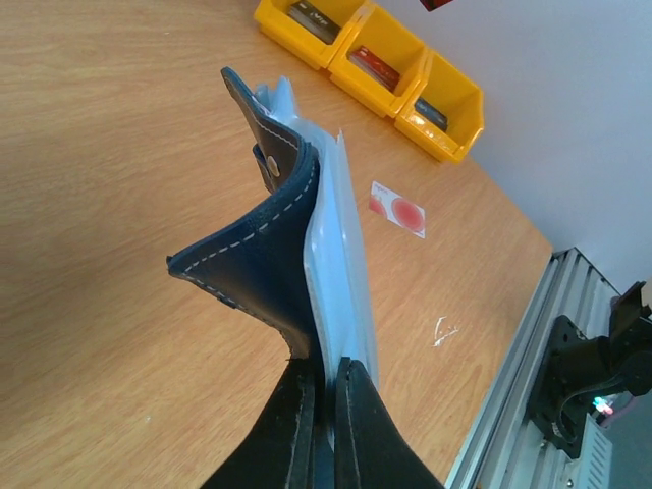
- closer one? the spot at pixel (595,231) / the spot at pixel (292,315)
Answer in a sentence.
- The spot at pixel (292,315) sits closer.
- how far apart the spot at pixel (292,315) and the card holder located at (267,255)
Answer in a sentence.
- My estimate is 1.5 cm.
- how far behind the spot at pixel (73,183), depth-wise, is the spot at pixel (110,119)? Tell me briefly.
- 4.9 cm behind.
- If I'm looking through this camera, how far away is the spot at pixel (444,154)? Tell me briefly.
- Roughly 60.3 cm.
- Along the viewing direction, how far away is the card holder located at (267,255)? Answer in a sentence.
- Its depth is about 8.4 cm.
